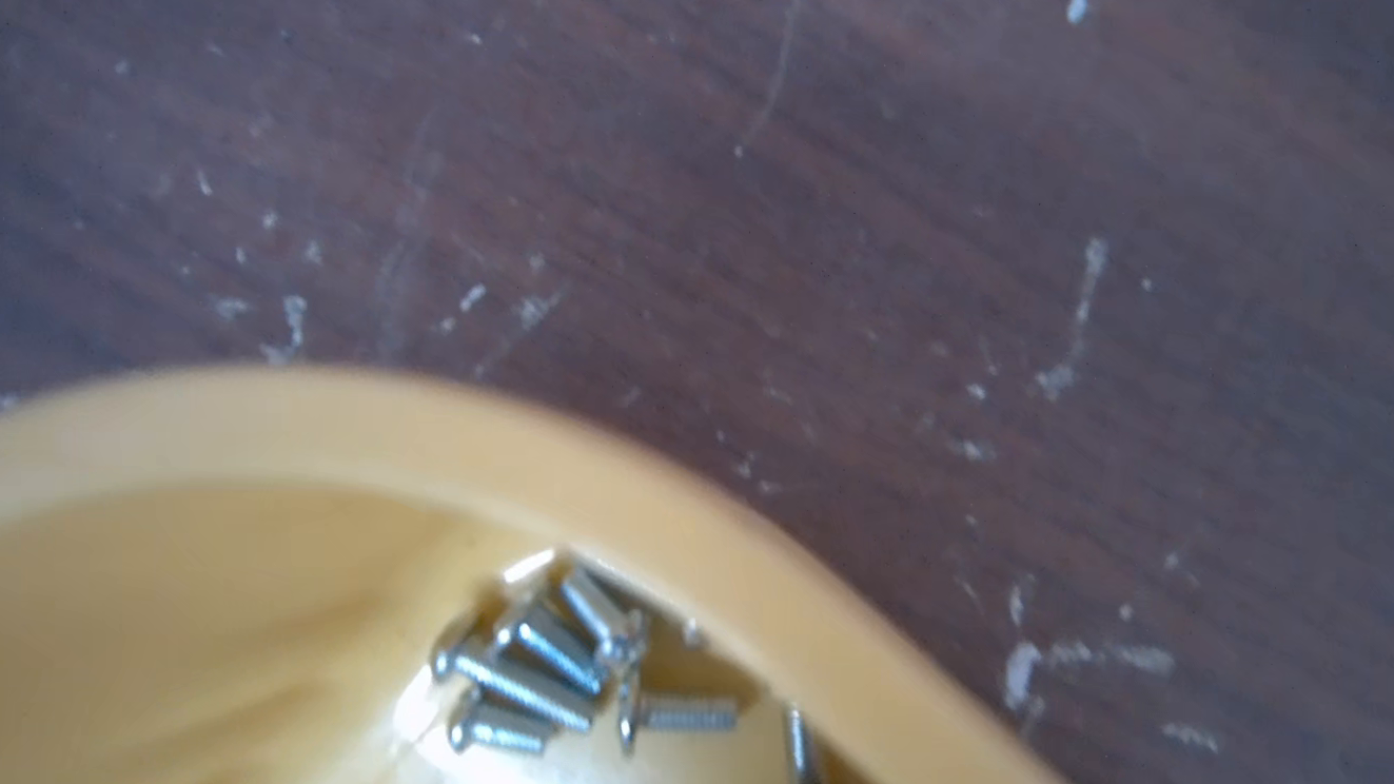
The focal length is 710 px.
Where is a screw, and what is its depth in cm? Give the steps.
Pixel: (484, 723)
Endpoints: (452, 713), (538, 754)
Size in pixels = √((538 - 452)² + (754 - 713)²) = 95 px
Physical size ≈ 1.3 cm
Distance from the camera = focal length · physical size / size in pixels = 710 · 1.3 / 95 = 9.7 cm
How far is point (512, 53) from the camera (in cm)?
10.0
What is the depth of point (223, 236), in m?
0.10
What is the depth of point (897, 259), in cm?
9.9
